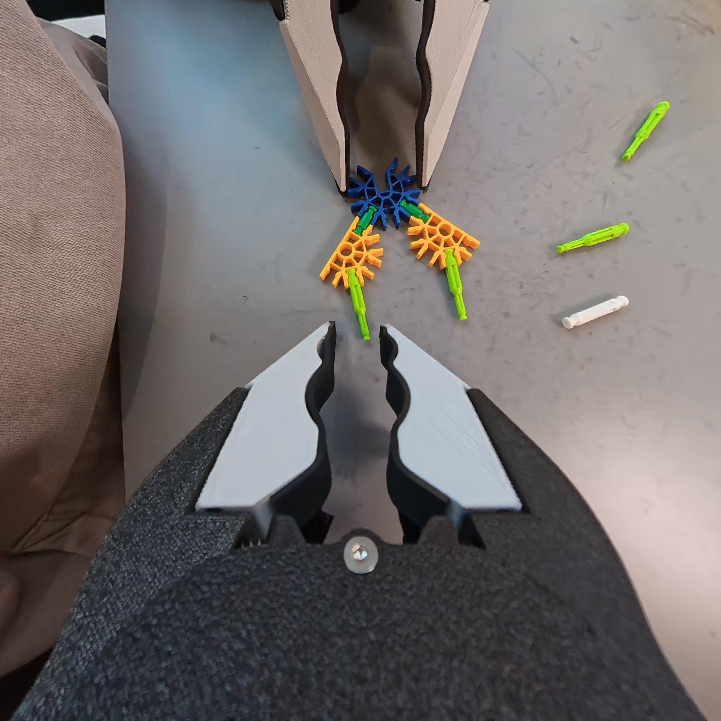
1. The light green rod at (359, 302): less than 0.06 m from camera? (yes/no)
No.
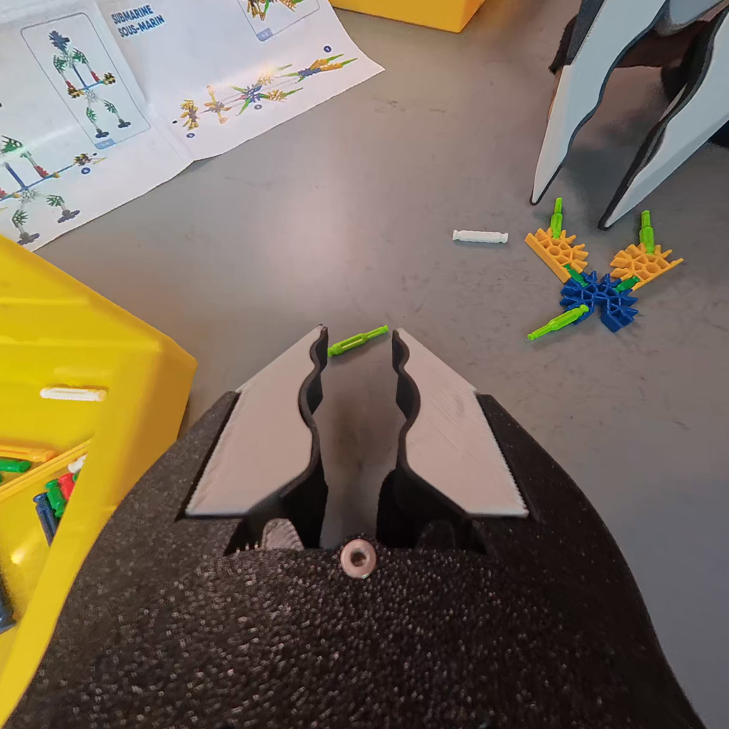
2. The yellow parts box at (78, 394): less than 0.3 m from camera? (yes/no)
Yes.
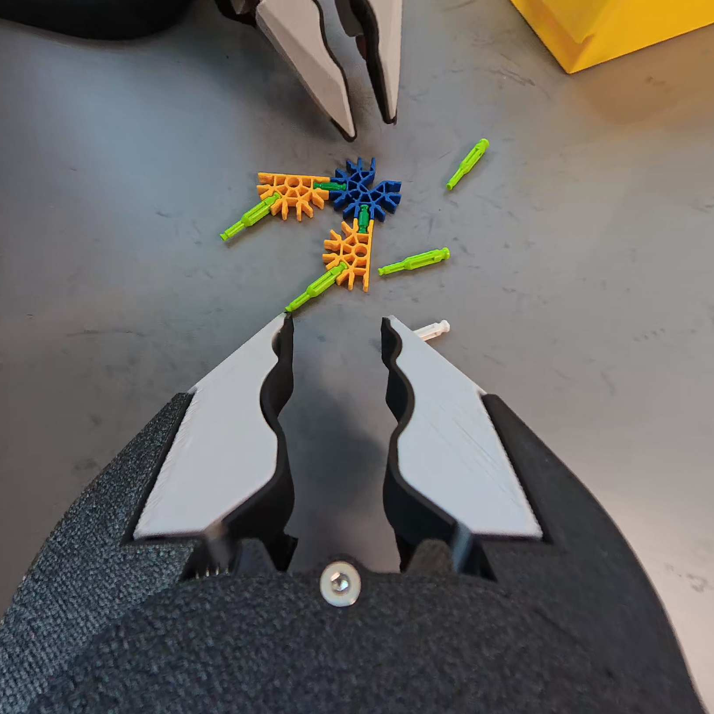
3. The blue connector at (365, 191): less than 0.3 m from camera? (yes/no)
Yes.
